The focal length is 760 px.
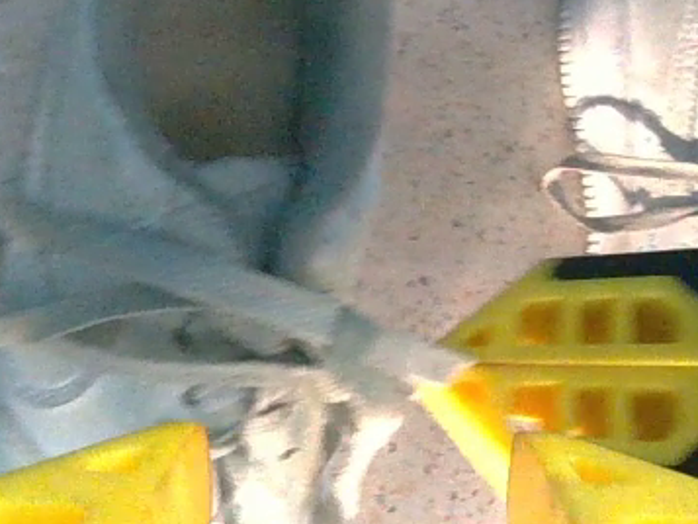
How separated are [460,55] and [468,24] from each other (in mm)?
14

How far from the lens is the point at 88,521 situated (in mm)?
72

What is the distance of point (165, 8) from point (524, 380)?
0.17 m

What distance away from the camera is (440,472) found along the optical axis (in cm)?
28.8

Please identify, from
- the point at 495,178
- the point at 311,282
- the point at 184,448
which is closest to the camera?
the point at 184,448

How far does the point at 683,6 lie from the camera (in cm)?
26.2

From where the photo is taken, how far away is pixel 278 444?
15.9 centimetres

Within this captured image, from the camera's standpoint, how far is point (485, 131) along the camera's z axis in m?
0.30

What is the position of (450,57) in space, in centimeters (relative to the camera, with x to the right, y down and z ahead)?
(4.0, -8.1, 29.6)

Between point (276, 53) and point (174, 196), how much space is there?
13.0cm

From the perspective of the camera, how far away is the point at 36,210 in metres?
0.17

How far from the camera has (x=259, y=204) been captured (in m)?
0.16

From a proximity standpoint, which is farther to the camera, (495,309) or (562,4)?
(562,4)

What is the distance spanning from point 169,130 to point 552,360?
0.474ft

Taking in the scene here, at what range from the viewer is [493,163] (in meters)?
0.30

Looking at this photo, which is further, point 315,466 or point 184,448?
point 315,466

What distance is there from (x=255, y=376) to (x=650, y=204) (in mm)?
184

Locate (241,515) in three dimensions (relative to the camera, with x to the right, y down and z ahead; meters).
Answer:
(-0.022, 0.052, 0.161)

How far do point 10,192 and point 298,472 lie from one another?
0.13 metres

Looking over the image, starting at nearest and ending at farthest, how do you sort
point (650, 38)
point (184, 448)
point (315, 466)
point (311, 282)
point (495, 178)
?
point (184, 448)
point (311, 282)
point (315, 466)
point (650, 38)
point (495, 178)

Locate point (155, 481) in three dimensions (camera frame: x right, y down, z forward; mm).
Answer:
(-19, 22, 77)

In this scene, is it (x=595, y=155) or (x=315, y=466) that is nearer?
(x=315, y=466)

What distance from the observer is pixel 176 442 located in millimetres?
85
